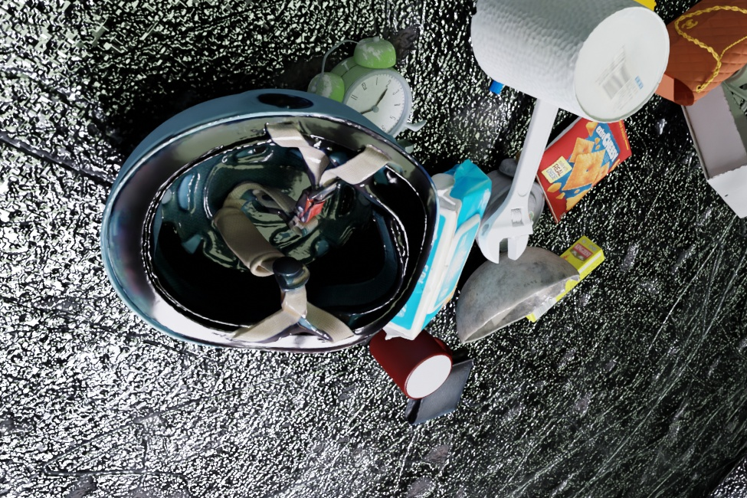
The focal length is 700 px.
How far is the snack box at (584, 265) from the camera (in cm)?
103.8
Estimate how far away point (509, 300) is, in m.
0.879
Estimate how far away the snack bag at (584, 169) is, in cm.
91.2
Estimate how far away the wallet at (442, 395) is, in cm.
102.5
